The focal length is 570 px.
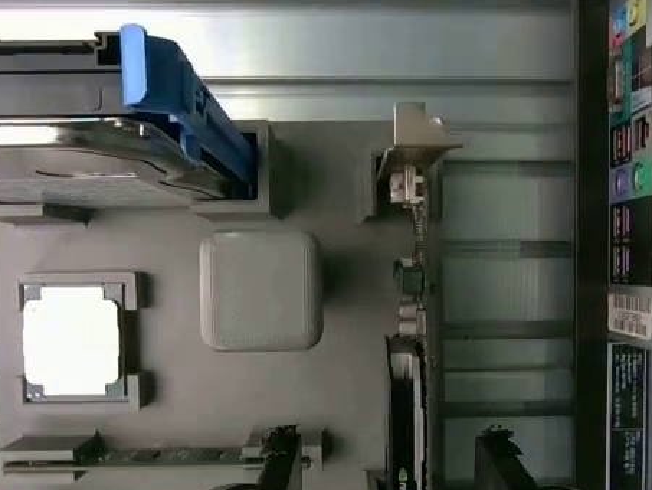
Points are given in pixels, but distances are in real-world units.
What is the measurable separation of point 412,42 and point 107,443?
244mm

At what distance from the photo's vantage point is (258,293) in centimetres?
13.4

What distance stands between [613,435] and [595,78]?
16.8cm

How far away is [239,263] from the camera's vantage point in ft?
0.442

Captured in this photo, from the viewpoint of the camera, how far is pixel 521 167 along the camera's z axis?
276 mm

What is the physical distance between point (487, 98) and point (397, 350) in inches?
5.64

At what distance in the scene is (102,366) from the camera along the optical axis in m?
0.261

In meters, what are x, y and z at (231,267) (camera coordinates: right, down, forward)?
(-0.022, 0.005, 0.135)

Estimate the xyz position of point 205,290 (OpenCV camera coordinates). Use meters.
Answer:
(-0.029, 0.011, 0.136)

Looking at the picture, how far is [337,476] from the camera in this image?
0.270 m

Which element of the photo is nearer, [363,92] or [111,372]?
[111,372]

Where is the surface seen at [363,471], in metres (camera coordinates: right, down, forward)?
(0.018, 0.111, 0.270)

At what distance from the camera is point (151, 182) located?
186mm

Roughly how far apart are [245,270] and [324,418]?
15.9 centimetres

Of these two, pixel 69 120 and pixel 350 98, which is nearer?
pixel 69 120

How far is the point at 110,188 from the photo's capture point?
19.8 centimetres

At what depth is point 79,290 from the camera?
263 mm

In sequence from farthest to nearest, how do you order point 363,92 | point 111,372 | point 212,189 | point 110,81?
point 363,92 → point 111,372 → point 212,189 → point 110,81

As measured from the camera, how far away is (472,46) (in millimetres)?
279

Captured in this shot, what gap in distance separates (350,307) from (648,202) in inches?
5.41

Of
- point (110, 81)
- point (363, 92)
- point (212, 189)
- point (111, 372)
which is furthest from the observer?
point (363, 92)

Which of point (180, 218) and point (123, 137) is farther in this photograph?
point (180, 218)

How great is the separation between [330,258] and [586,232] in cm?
12.1
